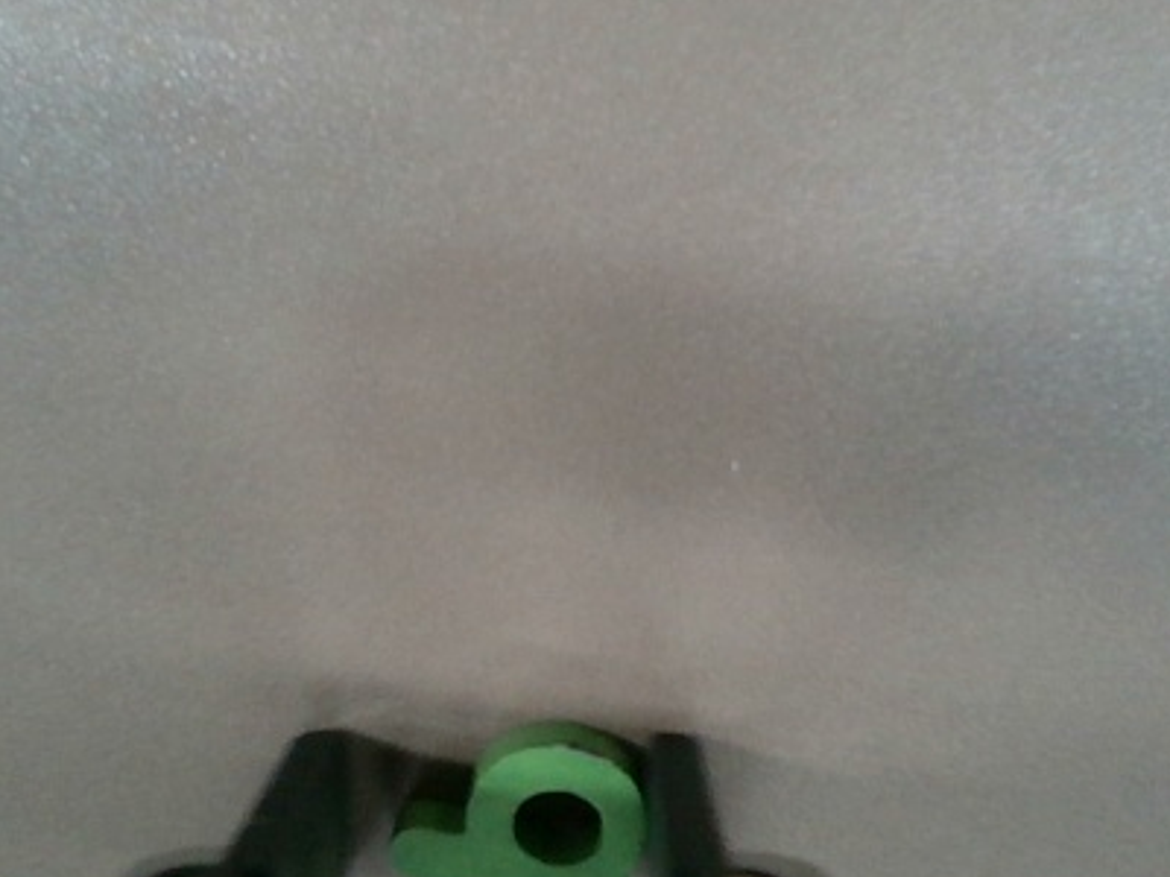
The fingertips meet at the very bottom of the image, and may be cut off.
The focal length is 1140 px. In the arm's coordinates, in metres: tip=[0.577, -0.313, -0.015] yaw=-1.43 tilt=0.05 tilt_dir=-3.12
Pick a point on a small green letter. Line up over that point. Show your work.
Small green letter: at (533, 822)
Spot straight below the gripper: (493, 841)
Offset right in the image ≈ 0.006 m
Offset up in the image ≈ 0.009 m
Image right, in the arm's axes = (cos(yaw), sin(yaw)) = (cos(-1.43), sin(-1.43)) = (0.140, -0.990)
Image up, in the arm's axes = (-sin(yaw), cos(yaw)) = (0.990, 0.140)
Move = offset right * image right + offset up * image up = 0.006 * (0.140, -0.990) + 0.009 * (0.990, 0.140) = (0.010, -0.005) m
Target = tip + move = (0.577, -0.313) + (0.010, -0.005) = (0.587, -0.318) m
Length of the move = sqrt(0.010^2 + (-0.005)^2) = 0.011 m
Lined up before moving (within 0.02 m)? 0.011 < 0.02, so yes
